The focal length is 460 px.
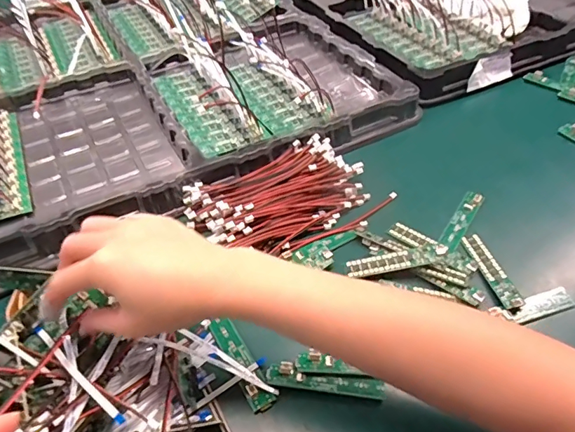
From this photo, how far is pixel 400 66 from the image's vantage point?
1.869 ft

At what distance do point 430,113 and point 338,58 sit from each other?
15.8 cm

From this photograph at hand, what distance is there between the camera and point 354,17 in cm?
70.2

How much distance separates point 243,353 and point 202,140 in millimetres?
257

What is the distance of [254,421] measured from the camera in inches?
12.54

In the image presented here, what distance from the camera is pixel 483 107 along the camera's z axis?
555 mm

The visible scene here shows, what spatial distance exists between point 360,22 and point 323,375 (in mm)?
547

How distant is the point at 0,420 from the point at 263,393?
0.191 metres

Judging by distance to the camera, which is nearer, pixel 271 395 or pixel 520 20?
pixel 271 395

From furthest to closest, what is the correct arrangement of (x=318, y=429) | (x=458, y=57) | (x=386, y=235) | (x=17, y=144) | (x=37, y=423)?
(x=458, y=57)
(x=17, y=144)
(x=386, y=235)
(x=318, y=429)
(x=37, y=423)

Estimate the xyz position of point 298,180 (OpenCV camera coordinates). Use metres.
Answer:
(0.011, -0.035, 0.452)

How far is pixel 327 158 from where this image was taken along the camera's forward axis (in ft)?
1.513

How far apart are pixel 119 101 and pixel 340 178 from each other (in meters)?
0.319

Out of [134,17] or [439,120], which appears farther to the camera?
[134,17]

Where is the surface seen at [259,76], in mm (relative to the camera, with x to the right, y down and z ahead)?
(-38, -185, 607)

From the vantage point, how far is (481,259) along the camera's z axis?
40.3 centimetres

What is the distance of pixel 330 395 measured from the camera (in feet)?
1.069

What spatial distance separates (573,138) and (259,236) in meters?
0.374

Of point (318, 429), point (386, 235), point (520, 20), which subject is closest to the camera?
point (318, 429)

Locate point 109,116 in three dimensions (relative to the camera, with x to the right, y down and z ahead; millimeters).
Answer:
(-221, -124, 569)

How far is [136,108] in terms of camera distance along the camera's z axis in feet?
1.879

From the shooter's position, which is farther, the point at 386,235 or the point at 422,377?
the point at 386,235

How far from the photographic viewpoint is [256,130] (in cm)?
51.4
